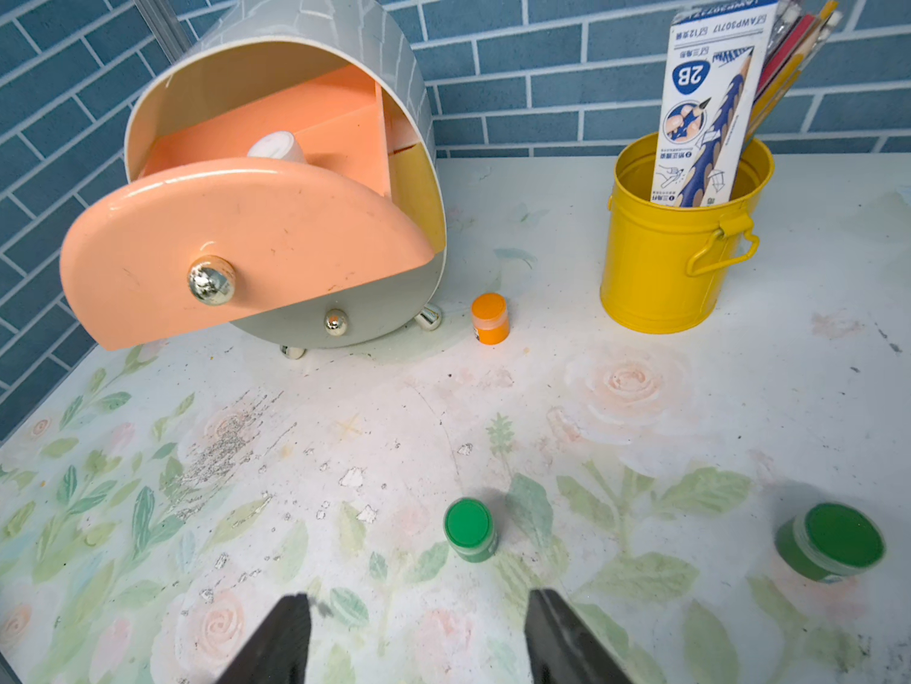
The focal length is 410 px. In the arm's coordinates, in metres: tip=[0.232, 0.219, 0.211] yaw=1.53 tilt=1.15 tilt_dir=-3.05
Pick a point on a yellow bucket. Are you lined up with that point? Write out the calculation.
Yellow bucket: at (667, 251)
Where the gripper would land, going straight down: (501, 680)
Offset right in the picture: about 0.156 m
Offset up in the picture: about 0.229 m
Picture right, in the arm's axes = (cos(yaw), sin(yaw)) = (cos(1.53), sin(1.53)) = (0.041, 0.999)
Picture up, in the arm's axes = (-sin(yaw), cos(yaw)) = (-0.999, 0.041)
Move = offset right * picture right + offset up * picture up = 0.156 * (0.041, 0.999) + 0.229 * (-0.999, 0.041) = (-0.222, 0.165) m
Target = tip + move = (0.232, 0.219) + (-0.222, 0.165) = (0.010, 0.384) m
Distance to move = sqrt((-0.222)^2 + 0.165^2) = 0.277 m
Lined up (within 0.02 m)? 0.277 >= 0.02, so no
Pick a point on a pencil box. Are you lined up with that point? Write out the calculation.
Pencil box: at (713, 107)
Where the gripper would land, going straight down: (501, 680)
Offset right in the picture: about 0.180 m
Offset up in the picture: about 0.260 m
Picture right, in the arm's axes = (cos(yaw), sin(yaw)) = (cos(1.53), sin(1.53)) = (0.041, 0.999)
Picture up, in the arm's axes = (-sin(yaw), cos(yaw)) = (-0.999, 0.041)
Move = offset right * picture right + offset up * picture up = 0.180 * (0.041, 0.999) + 0.260 * (-0.999, 0.041) = (-0.252, 0.190) m
Target = tip + move = (0.232, 0.219) + (-0.252, 0.190) = (-0.020, 0.409) m
Distance to move = sqrt((-0.252)^2 + 0.190^2) = 0.316 m
Lined up (within 0.02 m)? 0.316 >= 0.02, so no
